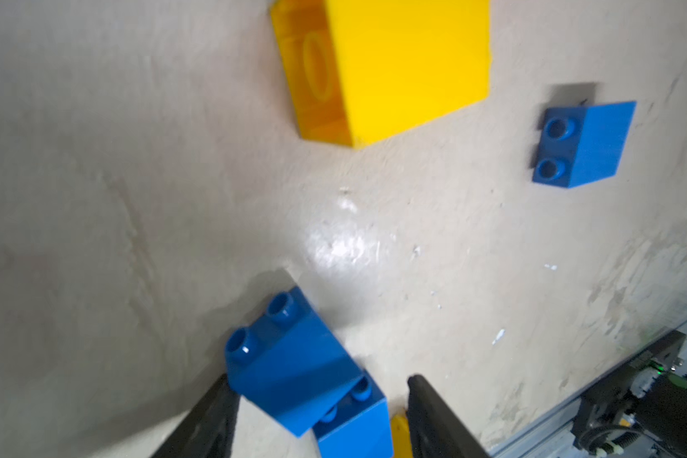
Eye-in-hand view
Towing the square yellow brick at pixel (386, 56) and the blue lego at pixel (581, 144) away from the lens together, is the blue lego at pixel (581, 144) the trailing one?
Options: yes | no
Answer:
no
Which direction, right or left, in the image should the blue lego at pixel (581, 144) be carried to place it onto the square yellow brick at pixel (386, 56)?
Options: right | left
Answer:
left
